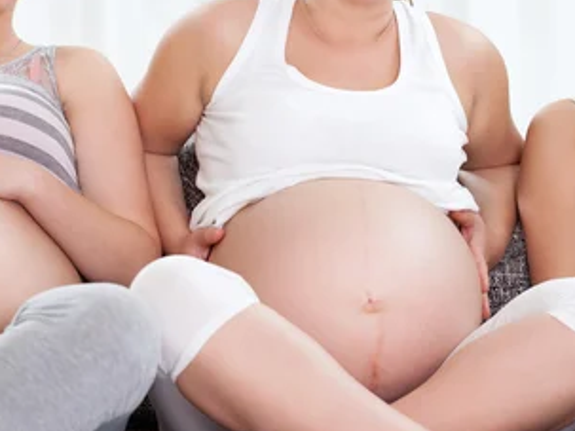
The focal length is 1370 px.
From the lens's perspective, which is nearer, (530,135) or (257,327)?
(257,327)

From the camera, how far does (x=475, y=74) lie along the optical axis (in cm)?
202

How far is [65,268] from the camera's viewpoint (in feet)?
5.80

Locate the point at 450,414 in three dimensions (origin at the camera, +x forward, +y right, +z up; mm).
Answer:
(1520, 181, -220)

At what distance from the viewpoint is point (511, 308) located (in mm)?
1681

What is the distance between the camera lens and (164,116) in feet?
6.43

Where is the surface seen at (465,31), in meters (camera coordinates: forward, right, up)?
(2.05, 0.27, 0.28)

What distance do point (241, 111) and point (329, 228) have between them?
0.27 m

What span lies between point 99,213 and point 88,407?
469 millimetres

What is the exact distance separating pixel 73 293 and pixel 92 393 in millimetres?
114

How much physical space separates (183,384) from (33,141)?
0.49 metres

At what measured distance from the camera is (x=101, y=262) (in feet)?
5.86

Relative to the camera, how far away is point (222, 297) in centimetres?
149

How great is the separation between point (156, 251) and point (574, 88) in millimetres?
2081

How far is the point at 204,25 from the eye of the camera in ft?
6.40

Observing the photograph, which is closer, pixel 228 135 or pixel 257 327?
pixel 257 327

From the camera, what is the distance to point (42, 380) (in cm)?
133

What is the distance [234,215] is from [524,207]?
1.48 feet

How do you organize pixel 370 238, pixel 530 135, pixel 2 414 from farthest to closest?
pixel 530 135 → pixel 370 238 → pixel 2 414

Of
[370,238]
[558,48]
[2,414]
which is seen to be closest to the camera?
[2,414]

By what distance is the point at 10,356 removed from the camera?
4.38 ft

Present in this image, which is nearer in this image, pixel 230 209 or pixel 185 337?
pixel 185 337

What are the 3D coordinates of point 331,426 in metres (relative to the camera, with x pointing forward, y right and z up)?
(1.41, 0.04, -0.22)
